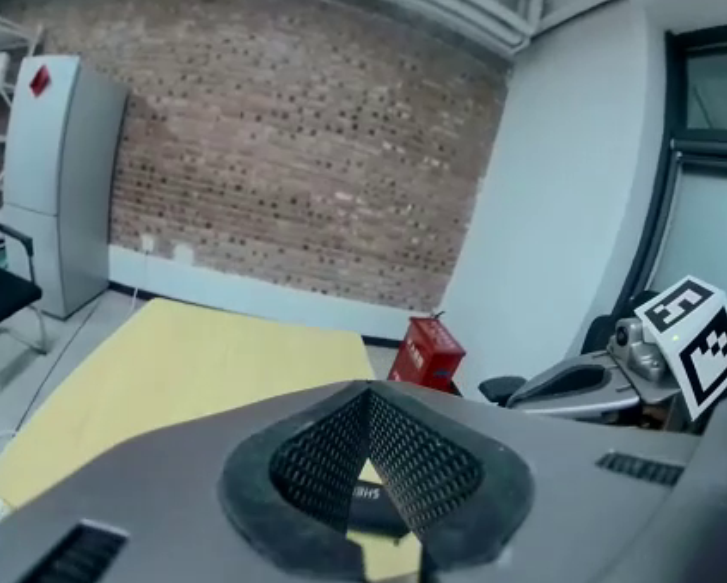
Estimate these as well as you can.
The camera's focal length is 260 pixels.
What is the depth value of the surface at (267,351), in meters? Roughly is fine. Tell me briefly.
The depth of the surface at (267,351) is 0.60 m.
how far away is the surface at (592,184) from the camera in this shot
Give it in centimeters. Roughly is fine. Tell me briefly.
From the lens, the surface at (592,184) is about 93 cm away.
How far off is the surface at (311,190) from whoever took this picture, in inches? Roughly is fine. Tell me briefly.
Relative to the camera, the surface at (311,190) sits at a depth of 63 in.
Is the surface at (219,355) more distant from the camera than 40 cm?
Yes.
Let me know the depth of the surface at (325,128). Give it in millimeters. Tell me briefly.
Looking through the camera, the surface at (325,128) is about 1451 mm away.
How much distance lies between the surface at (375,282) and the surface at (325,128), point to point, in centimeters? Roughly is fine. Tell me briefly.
The distance separating the surface at (375,282) and the surface at (325,128) is roughly 115 cm.
